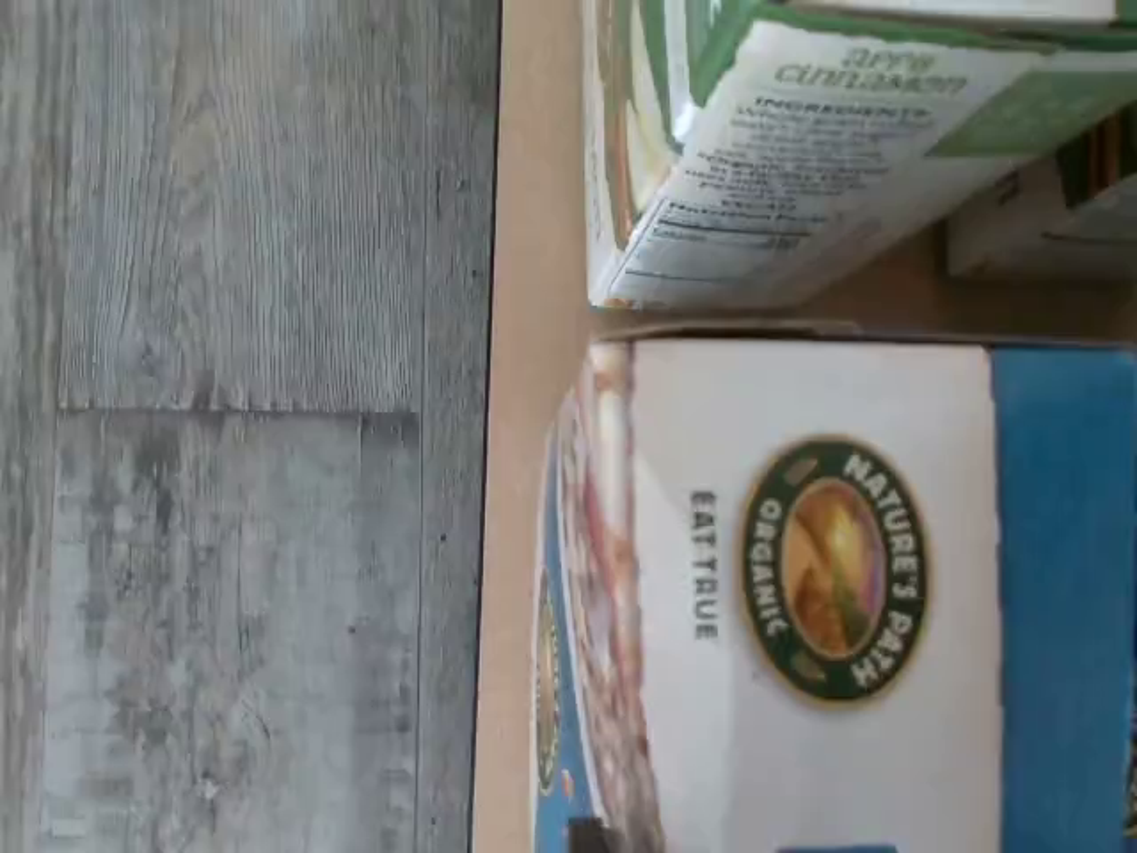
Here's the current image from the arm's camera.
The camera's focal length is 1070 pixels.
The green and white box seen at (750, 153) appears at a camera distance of 0.175 m.
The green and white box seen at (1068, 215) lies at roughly 0.262 m from the camera.
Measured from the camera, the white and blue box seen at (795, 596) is 0.125 m away.
